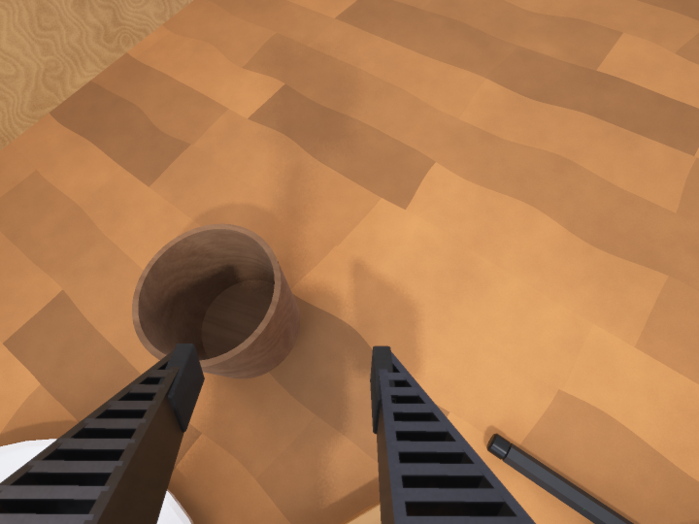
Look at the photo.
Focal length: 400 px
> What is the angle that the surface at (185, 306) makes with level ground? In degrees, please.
~86 deg
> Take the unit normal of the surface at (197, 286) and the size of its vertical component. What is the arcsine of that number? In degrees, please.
~4 deg
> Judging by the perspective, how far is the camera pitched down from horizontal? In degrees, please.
~64 deg
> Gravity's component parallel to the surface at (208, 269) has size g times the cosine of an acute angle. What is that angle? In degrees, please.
~4 deg
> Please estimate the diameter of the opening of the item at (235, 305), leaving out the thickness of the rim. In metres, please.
~0.07 metres
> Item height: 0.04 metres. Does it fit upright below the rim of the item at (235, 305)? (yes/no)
Yes
